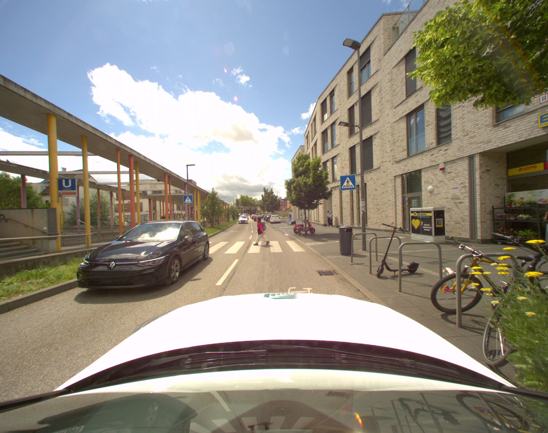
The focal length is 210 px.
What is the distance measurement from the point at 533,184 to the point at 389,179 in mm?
6279

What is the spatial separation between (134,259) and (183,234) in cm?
232

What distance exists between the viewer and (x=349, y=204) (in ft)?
60.1

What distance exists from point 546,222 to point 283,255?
7.55 meters

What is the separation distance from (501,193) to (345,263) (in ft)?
25.4

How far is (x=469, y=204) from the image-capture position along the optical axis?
8.68m

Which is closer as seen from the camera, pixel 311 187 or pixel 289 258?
pixel 289 258

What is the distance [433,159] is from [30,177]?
34.2 m

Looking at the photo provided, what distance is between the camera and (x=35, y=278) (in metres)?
4.70

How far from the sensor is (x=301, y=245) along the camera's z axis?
1076 centimetres

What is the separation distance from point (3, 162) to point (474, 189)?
102ft

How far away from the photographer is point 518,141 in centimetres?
702

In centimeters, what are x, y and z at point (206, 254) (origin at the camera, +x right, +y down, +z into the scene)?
(-257, 142, 744)

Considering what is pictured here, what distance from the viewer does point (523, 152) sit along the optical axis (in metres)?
8.27

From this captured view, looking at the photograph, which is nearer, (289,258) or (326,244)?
(289,258)

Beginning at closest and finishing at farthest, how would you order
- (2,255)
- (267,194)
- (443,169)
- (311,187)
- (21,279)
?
(21,279), (2,255), (443,169), (311,187), (267,194)

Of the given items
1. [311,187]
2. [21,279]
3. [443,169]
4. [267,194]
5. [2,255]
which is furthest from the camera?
[267,194]

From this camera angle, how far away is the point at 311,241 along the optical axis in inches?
463

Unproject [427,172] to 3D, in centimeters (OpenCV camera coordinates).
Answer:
(784, -222, 1075)

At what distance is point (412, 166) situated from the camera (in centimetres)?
1171

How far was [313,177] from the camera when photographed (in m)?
13.9

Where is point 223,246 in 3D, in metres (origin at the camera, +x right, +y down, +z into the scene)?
(-2.79, 1.59, 10.62)

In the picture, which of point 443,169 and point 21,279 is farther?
point 443,169
